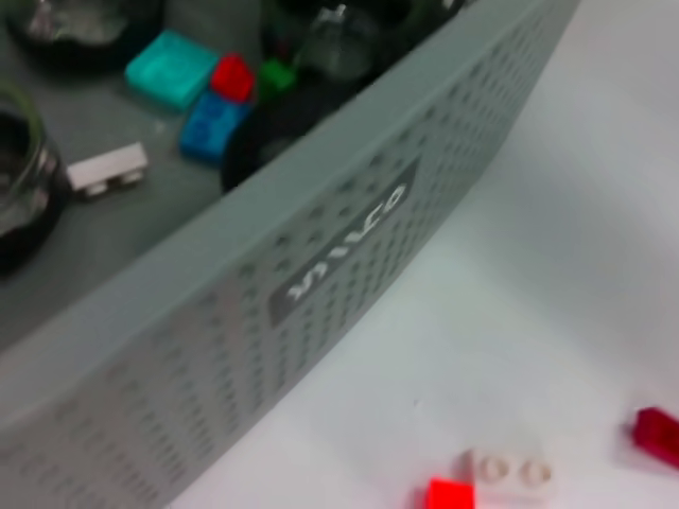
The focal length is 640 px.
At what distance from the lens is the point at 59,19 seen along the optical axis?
0.974 feet

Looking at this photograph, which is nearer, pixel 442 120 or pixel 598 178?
pixel 442 120

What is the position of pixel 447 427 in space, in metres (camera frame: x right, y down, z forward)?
(0.044, 0.065, 0.250)

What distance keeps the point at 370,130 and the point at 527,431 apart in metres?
0.178

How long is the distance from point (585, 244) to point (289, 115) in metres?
0.153

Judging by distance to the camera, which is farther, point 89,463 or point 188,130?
point 188,130

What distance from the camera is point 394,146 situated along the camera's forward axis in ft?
0.482

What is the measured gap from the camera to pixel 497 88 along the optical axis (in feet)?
0.641

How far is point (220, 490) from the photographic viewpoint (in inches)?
9.06

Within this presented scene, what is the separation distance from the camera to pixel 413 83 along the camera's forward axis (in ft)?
0.398

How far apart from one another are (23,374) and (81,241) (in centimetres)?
19.8

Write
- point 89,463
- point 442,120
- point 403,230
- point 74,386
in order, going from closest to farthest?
point 74,386
point 89,463
point 442,120
point 403,230

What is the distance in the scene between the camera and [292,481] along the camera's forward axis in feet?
0.769

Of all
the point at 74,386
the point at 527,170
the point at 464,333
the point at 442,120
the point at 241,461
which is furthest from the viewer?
the point at 527,170

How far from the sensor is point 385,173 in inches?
6.09

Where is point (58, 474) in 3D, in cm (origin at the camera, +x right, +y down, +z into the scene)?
(-5.3, 4.2, 12.7)

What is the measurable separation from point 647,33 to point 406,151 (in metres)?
0.290

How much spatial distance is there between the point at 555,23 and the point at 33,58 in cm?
23.5

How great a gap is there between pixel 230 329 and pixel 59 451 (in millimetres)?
41

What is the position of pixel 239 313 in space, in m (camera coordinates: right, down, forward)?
(-0.020, 0.012, 0.140)

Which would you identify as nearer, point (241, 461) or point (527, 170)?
point (241, 461)

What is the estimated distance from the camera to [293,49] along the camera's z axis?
28.9 centimetres

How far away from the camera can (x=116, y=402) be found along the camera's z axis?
12.5 centimetres
